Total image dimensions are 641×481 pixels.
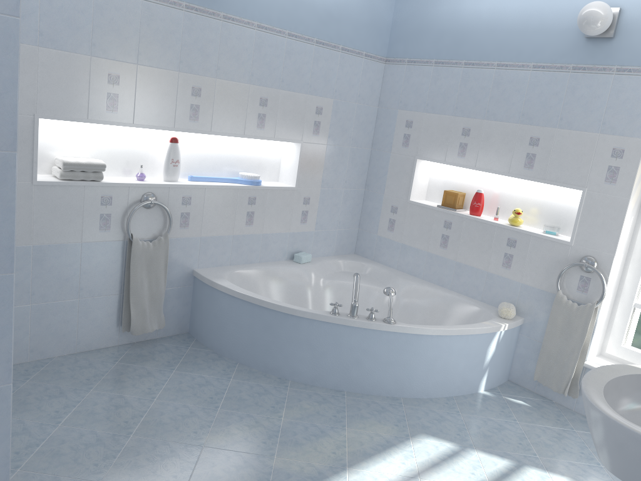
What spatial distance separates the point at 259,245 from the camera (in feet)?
13.0

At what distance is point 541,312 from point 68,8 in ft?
10.5

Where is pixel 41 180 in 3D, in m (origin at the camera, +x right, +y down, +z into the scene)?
(-1.44, -0.31, 2.87)

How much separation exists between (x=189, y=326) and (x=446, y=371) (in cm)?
170

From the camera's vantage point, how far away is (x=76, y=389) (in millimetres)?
2856

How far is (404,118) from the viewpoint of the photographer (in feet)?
14.0

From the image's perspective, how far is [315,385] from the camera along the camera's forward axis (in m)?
3.26

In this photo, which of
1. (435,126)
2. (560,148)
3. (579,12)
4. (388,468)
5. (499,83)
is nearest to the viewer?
(388,468)

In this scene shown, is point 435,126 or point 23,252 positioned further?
point 435,126

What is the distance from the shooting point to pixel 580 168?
3.32 metres

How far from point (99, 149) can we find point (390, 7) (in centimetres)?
243

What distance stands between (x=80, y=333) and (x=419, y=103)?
9.19 ft

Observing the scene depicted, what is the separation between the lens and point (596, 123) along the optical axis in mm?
3244

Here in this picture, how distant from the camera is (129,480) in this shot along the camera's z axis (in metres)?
2.25

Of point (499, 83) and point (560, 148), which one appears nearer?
point (560, 148)

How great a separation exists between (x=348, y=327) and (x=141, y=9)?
81.9 inches

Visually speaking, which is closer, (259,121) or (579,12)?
(579,12)

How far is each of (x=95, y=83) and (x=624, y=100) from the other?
2906 mm

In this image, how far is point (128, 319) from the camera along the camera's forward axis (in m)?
3.35

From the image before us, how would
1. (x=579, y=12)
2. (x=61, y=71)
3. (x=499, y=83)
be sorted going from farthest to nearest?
1. (x=499, y=83)
2. (x=579, y=12)
3. (x=61, y=71)

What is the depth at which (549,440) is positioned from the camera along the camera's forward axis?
303cm

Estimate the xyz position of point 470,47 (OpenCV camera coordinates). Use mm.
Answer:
(1031, -1328, 3818)

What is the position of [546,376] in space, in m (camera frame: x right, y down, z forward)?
(1.41, 0.85, 3.47)
